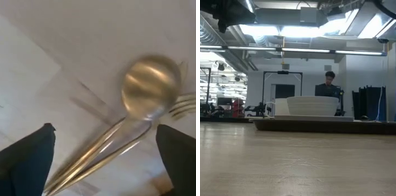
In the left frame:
Compared with the jaws, the gold metal spoon seen at (149, 93) is off to the right.
